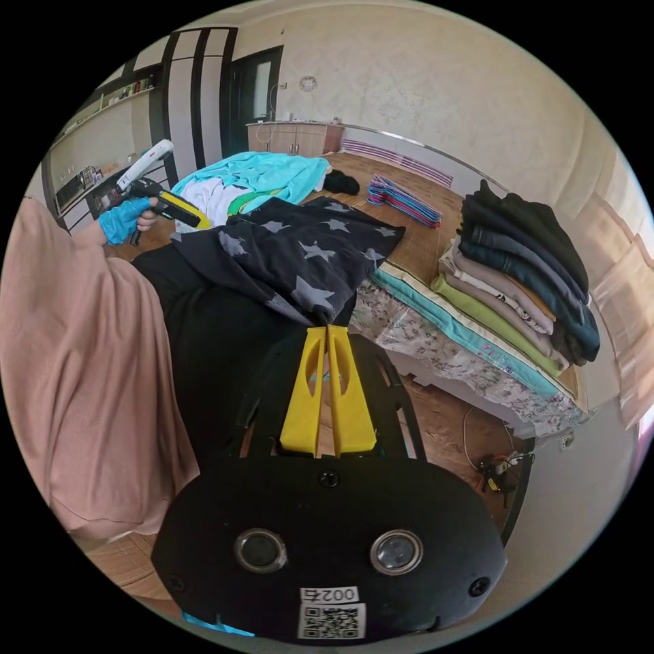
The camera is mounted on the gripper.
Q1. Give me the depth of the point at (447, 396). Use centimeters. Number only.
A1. 97.8

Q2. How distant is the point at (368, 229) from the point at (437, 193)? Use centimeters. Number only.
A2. 150.5

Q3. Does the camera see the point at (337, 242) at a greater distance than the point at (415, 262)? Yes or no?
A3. No

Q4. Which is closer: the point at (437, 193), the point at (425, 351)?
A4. point at (425, 351)

